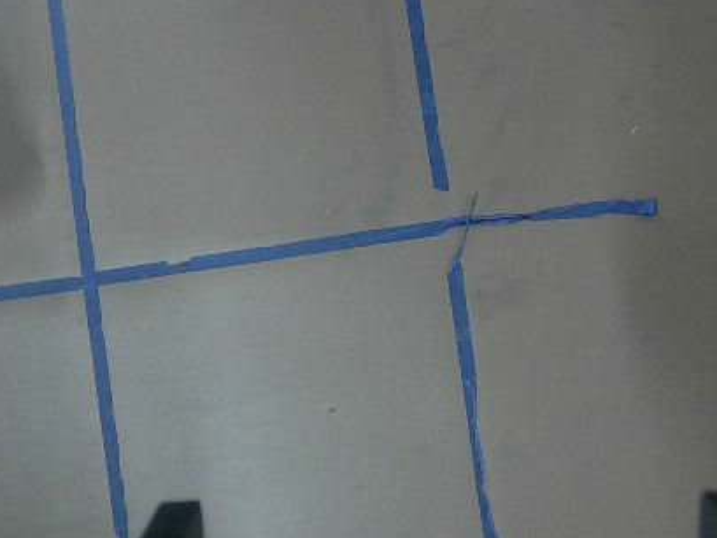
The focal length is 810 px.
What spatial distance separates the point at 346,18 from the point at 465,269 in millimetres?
185

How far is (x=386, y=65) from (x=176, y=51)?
143 mm

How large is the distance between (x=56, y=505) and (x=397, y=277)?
0.277 m

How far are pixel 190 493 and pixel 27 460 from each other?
11.4 cm

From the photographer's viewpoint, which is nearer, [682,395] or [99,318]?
[682,395]

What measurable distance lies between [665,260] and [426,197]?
6.27 inches

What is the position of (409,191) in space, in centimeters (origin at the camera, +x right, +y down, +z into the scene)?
(3.4, -5.1, 53.5)

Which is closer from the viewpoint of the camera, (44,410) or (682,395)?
(682,395)

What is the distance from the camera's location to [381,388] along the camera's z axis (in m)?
0.542

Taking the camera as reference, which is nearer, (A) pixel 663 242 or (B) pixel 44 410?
(A) pixel 663 242

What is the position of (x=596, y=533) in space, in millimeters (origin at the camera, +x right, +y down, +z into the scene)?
(154, 171, 531)

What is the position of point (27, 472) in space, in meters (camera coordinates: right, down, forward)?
(-0.224, 0.137, 0.567)

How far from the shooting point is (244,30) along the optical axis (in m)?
0.542

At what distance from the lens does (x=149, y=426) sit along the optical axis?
55.8cm

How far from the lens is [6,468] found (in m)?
0.568

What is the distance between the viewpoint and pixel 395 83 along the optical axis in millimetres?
534

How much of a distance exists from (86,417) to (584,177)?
36.9 cm

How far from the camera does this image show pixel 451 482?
0.539 meters

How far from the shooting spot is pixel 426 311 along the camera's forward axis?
21.14 inches

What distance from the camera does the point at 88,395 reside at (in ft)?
1.840

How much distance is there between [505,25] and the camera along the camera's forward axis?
52.5 centimetres
